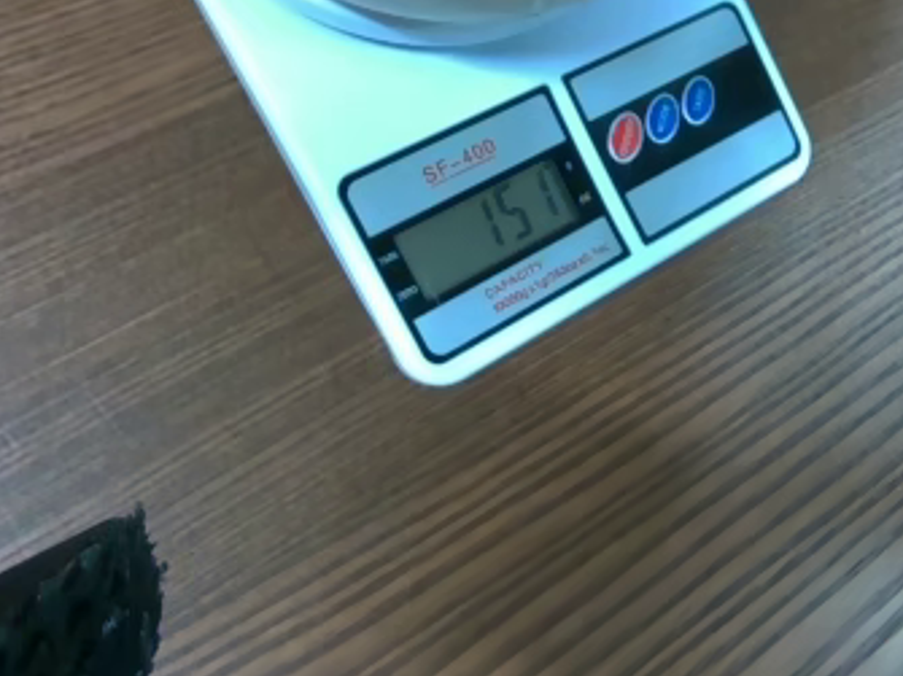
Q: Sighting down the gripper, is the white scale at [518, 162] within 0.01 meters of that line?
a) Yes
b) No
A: b)
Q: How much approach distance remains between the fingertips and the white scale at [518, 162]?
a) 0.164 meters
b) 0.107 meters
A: a)
